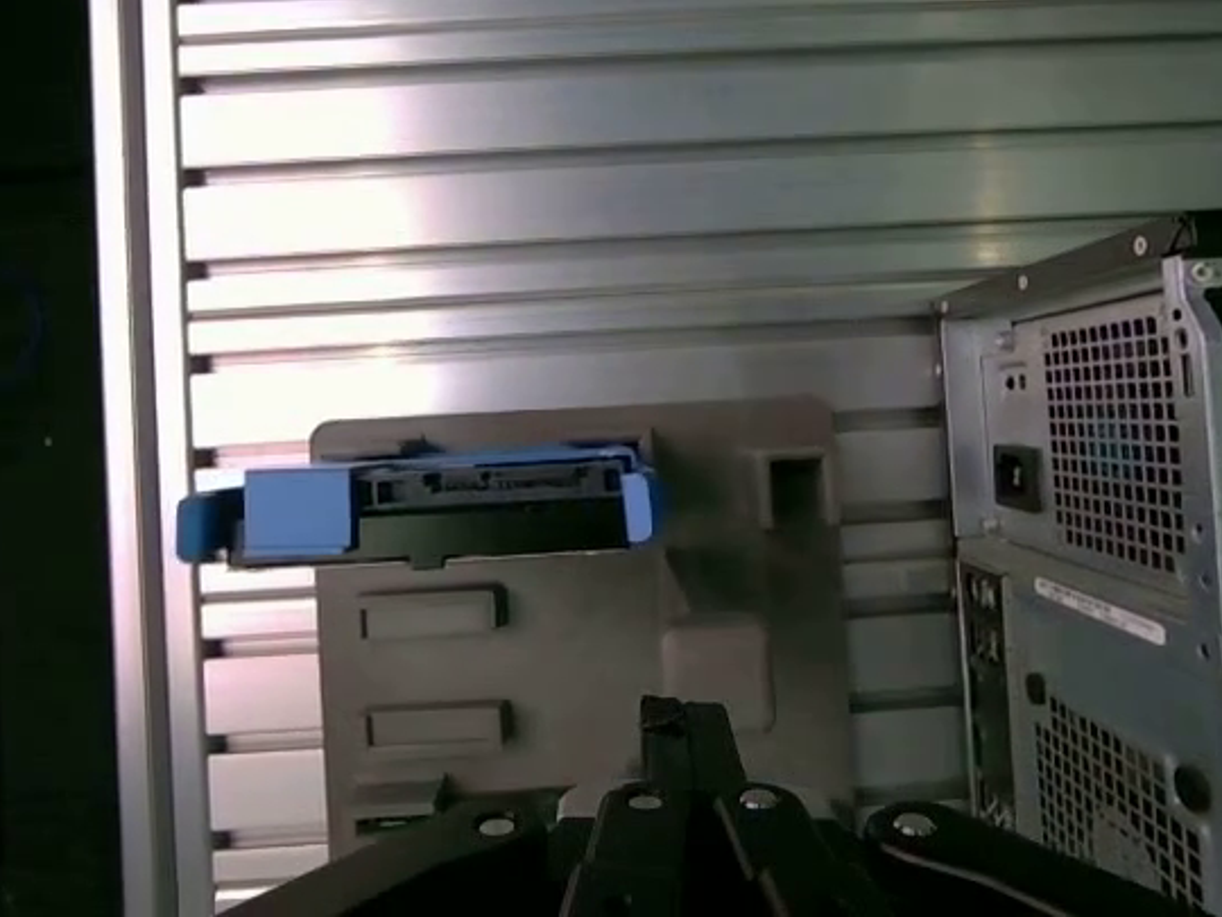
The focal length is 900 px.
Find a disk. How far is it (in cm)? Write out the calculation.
Location: (440, 508)
Edges: (180, 526), (650, 498)
Apparent size = √((650 − 180)² + (526 − 498)²) = 471 px
Physical size ≈ 11.2 cm
Distance from the camera = focal length × physical size / apparent size = 900 × 11.2 / 471 = 21.4 cm
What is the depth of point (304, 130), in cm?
38.1
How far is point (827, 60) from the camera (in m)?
0.388
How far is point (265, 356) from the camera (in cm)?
38.0
